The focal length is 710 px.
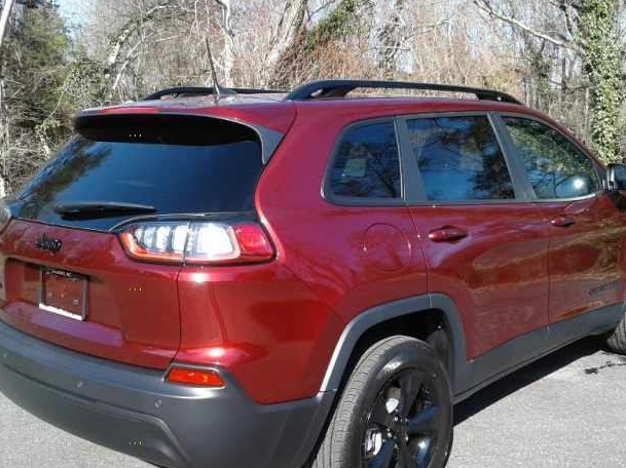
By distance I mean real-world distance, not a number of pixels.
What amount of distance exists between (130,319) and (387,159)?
1.33 metres

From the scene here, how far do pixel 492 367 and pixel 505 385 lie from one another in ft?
3.98

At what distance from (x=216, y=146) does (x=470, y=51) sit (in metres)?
21.4

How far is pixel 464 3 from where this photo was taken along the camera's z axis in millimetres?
24695

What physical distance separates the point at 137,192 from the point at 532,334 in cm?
236

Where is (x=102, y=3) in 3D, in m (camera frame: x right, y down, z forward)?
(-8.37, -9.18, 28.54)

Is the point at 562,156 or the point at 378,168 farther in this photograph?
the point at 562,156

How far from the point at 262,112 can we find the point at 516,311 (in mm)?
1826

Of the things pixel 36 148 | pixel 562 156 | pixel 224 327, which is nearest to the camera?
pixel 224 327

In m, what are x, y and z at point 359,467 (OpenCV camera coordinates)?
(0.19, 0.94, 2.86)

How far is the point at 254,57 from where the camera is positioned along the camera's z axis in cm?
1636

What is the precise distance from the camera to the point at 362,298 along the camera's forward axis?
2.82m

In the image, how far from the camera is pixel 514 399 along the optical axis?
449 centimetres

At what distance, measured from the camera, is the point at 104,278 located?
105 inches

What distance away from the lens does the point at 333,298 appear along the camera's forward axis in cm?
271

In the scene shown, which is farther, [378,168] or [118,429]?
[378,168]

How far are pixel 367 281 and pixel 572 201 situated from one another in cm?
205

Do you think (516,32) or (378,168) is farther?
(516,32)

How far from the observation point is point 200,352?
249 centimetres

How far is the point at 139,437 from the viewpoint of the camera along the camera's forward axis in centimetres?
257

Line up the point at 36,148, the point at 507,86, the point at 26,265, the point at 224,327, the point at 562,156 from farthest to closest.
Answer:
the point at 507,86
the point at 36,148
the point at 562,156
the point at 26,265
the point at 224,327

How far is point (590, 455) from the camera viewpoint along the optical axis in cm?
369

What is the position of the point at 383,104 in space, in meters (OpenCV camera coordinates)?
(0.33, -0.60, 3.28)
